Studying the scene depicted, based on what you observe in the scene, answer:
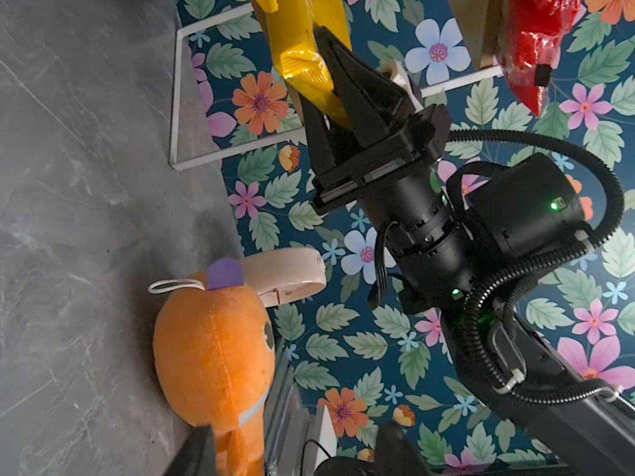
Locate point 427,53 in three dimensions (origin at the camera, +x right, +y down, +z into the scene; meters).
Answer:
(0.156, -0.248, 0.588)

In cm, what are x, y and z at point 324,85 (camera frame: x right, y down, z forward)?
(0.3, -9.3, 26.4)

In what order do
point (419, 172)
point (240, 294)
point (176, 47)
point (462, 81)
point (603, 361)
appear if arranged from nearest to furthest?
point (419, 172) < point (240, 294) < point (462, 81) < point (176, 47) < point (603, 361)

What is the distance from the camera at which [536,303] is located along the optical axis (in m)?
0.654

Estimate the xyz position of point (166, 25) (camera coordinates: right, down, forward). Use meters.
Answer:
(-0.192, -0.252, 0.504)

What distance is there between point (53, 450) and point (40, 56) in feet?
0.796

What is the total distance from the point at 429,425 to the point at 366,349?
0.161 meters

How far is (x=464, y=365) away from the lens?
0.316 m

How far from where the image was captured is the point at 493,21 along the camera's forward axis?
1.097 feet

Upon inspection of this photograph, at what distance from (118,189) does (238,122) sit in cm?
33.0

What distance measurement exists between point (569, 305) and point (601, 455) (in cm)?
37.7

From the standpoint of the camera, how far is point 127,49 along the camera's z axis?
0.398 m

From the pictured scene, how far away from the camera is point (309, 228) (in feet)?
2.218

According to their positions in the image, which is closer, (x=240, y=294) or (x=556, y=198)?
(x=556, y=198)

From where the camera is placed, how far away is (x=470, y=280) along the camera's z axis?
306 millimetres

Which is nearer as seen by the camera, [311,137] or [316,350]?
[311,137]

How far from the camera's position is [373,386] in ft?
2.377

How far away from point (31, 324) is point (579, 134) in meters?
0.663

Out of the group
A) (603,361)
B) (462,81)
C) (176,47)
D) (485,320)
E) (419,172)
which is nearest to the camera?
(419,172)

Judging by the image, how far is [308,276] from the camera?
473 mm

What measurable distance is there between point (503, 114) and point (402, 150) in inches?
16.29

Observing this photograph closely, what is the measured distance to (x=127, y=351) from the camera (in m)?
0.322

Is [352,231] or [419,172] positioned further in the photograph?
[352,231]
